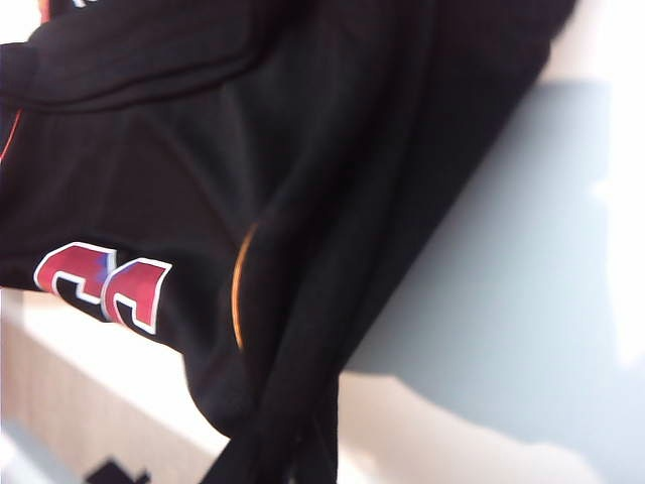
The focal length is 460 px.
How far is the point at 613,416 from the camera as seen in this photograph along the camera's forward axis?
0.426 ft

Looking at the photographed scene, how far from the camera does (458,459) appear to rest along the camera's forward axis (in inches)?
6.30

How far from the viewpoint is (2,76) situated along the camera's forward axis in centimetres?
33.1

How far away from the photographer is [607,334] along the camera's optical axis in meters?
0.13

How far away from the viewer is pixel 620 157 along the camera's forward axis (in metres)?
0.13

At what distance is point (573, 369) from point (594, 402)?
0.01 metres

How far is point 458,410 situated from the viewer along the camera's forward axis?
0.16 metres

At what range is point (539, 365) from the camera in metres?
0.14

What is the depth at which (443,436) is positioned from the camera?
6.42 inches

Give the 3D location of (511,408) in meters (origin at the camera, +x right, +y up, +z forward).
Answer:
(0.059, -0.054, 0.148)

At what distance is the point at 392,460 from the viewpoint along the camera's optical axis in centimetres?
17.7

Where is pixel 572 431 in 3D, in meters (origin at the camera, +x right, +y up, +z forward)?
(0.073, -0.057, 0.137)

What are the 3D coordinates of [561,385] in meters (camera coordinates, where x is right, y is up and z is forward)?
(0.070, -0.044, 0.138)

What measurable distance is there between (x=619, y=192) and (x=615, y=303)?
3.1 cm
